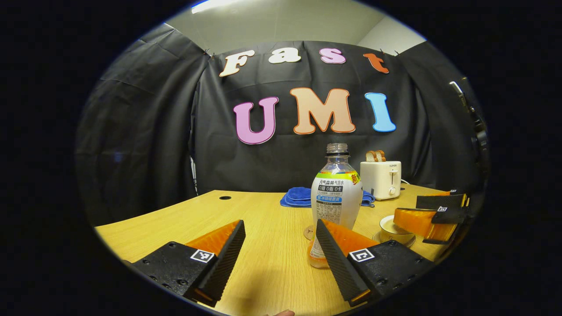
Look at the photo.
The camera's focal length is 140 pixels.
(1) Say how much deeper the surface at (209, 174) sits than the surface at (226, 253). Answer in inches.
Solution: 25.9
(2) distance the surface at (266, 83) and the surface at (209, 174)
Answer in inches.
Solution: 29.1
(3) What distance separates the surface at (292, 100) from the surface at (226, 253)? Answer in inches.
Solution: 33.6
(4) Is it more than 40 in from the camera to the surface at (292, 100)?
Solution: no
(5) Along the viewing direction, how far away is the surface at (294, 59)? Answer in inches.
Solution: 31.7
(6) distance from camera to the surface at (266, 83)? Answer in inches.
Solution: 31.2
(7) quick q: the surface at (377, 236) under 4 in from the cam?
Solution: no
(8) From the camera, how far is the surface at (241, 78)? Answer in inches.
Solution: 31.9
